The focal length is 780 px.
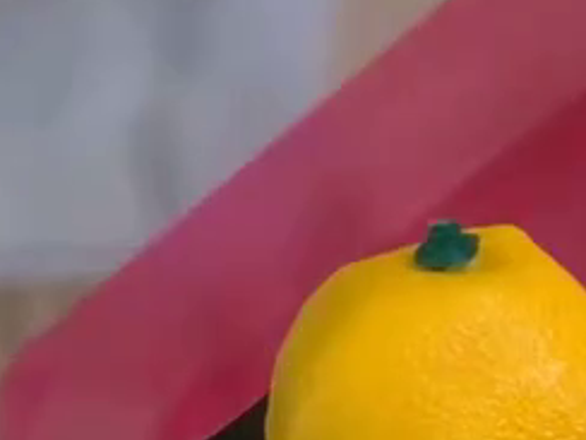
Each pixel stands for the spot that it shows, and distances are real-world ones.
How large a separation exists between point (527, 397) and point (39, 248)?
350mm

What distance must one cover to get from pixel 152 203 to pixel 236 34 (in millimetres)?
81

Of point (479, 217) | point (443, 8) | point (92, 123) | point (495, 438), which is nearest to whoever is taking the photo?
point (495, 438)

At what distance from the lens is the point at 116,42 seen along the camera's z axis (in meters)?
0.400

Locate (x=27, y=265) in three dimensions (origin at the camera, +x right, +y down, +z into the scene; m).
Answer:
(-0.125, 0.023, 0.391)

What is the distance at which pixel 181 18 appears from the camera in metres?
0.376

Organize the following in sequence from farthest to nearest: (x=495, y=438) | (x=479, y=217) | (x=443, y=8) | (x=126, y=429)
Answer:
(x=126, y=429) → (x=479, y=217) → (x=443, y=8) → (x=495, y=438)

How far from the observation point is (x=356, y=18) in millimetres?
314

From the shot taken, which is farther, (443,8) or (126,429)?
(126,429)

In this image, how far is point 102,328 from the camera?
26.5 centimetres

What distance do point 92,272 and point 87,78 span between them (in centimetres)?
10.3

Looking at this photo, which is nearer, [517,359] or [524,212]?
[517,359]

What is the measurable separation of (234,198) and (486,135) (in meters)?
0.083

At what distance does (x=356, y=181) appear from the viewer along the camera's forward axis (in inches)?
9.77

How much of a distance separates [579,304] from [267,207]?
17.3cm

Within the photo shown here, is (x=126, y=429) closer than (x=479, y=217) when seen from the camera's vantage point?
No

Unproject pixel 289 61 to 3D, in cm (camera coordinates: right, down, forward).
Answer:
(0.0, -6.4, 32.8)

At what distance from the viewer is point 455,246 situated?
0.271 ft

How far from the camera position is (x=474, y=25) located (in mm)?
211

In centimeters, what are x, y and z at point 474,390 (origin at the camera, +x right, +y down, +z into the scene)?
(1.7, 1.6, 6.9)

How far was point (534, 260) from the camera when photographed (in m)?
0.082

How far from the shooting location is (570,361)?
0.229 feet

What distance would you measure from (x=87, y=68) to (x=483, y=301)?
0.362 meters
